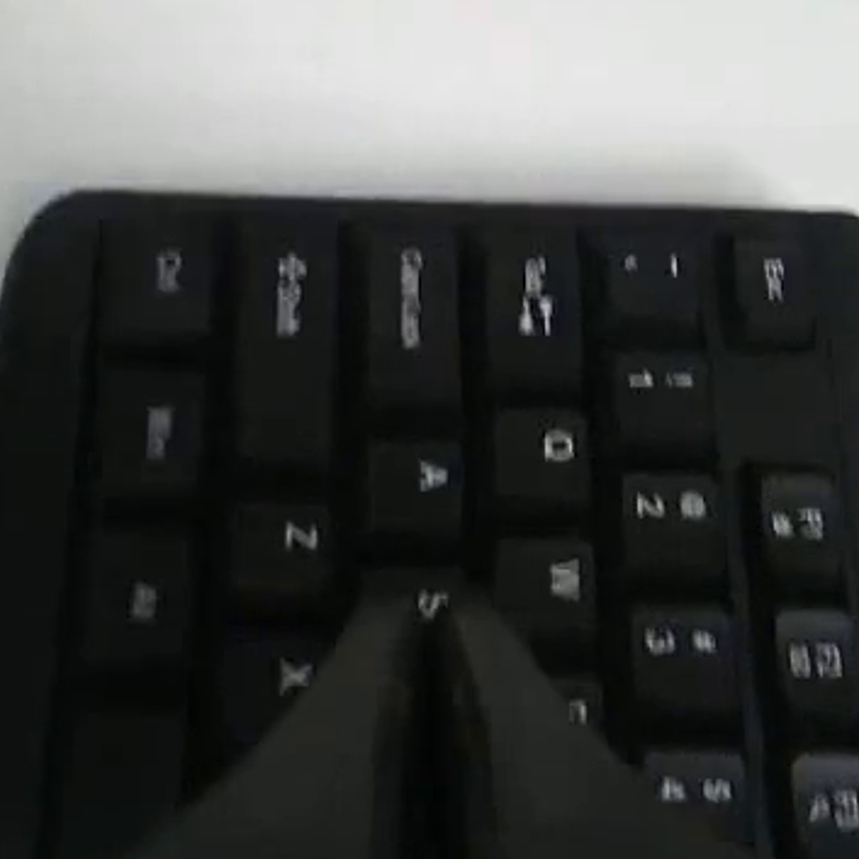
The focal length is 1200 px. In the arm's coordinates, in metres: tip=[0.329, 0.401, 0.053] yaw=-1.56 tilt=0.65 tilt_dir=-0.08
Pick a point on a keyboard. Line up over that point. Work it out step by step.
Keyboard: pixel (264, 414)
Where the gripper would land: (383, 748)
Error right in the image: about -0.021 m
Error up in the image: about 0.046 m
Image right, in the arm's axes = (cos(yaw), sin(yaw)) = (cos(-1.56), sin(-1.56)) = (0.011, -1.000)
Image up, in the arm's axes = (-sin(yaw), cos(yaw)) = (1.000, 0.011)
Move = error right * image right + error up * image up = -0.021 * (0.011, -1.000) + 0.046 * (1.000, 0.011) = (0.046, 0.022) m
Target = tip + move = (0.329, 0.401) + (0.046, 0.022) = (0.375, 0.423) m
Length of the move = sqrt(0.046^2 + 0.022^2) = 0.051 m
Already lined up (within 0.02 m)? 0.051 >= 0.02, so no
